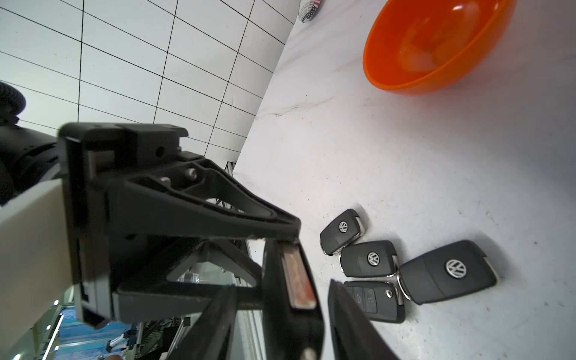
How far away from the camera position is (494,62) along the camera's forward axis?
0.172m

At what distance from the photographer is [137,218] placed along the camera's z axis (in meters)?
0.086

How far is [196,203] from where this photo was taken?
0.296ft

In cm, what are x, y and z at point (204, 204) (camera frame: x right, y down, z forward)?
(-3.4, 1.0, 9.1)

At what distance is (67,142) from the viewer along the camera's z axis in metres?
0.082

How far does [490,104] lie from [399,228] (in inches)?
4.92

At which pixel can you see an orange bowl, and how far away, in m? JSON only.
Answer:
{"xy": [437, 41], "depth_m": 0.202}

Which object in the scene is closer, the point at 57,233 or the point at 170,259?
the point at 57,233

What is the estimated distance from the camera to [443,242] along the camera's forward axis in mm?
176

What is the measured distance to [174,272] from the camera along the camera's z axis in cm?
10.8

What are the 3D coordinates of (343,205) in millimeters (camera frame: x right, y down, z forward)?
(87, 33, 274)

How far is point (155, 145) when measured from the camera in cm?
10.6

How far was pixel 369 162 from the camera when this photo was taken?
0.254 metres

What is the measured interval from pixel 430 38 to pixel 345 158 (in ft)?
0.484

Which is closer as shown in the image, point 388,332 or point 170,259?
point 170,259

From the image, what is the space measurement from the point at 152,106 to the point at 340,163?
0.576 m

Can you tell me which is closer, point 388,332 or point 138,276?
point 138,276

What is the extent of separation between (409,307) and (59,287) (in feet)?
0.820
